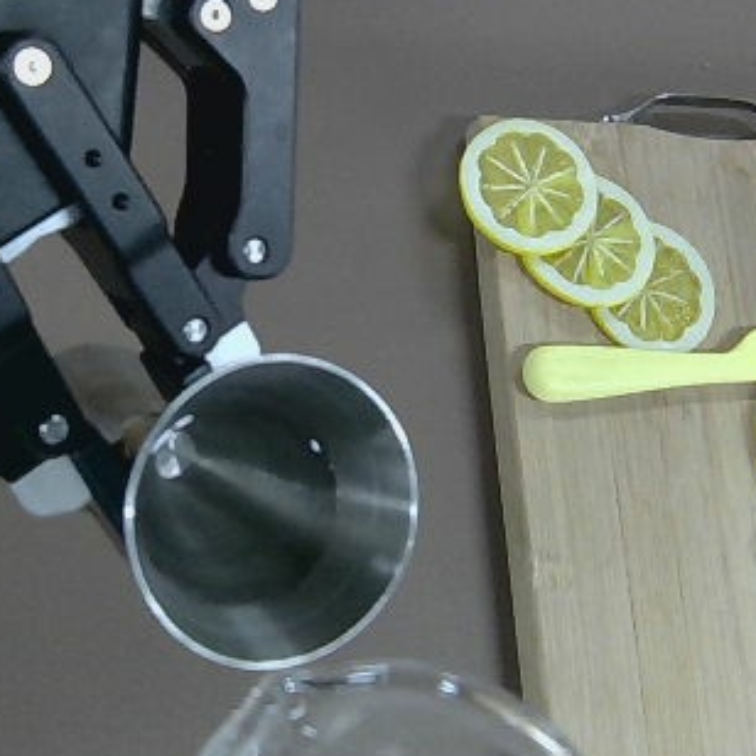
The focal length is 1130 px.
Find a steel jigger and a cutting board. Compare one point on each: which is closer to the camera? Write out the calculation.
Steel jigger: pixel (276, 511), depth ≈ 19.3 cm
Cutting board: pixel (720, 715), depth ≈ 43.0 cm
Compare the depths: 19.3 < 43.0
Closer: steel jigger
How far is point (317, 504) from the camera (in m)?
0.19
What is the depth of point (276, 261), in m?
0.22
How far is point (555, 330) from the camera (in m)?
0.45
